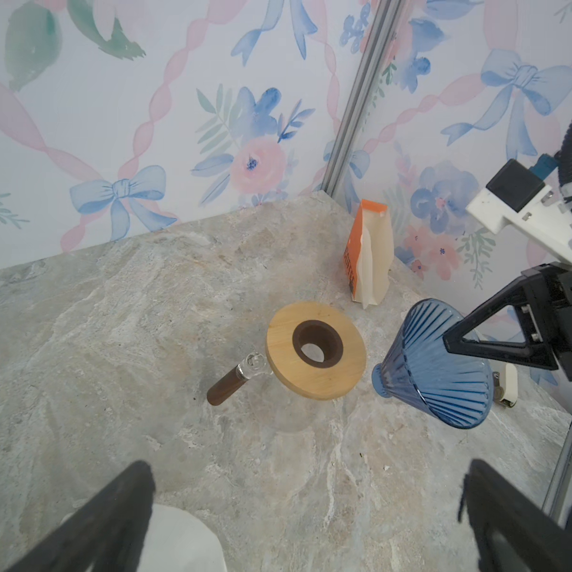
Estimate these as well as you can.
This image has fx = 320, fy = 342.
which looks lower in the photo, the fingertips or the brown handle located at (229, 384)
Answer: the fingertips
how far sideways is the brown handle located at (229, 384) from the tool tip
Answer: left: 3.5 in
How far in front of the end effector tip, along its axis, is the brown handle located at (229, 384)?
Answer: 8.8 in
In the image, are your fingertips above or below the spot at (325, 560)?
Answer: above
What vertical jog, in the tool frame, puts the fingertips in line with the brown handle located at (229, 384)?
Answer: down: 6.4 in
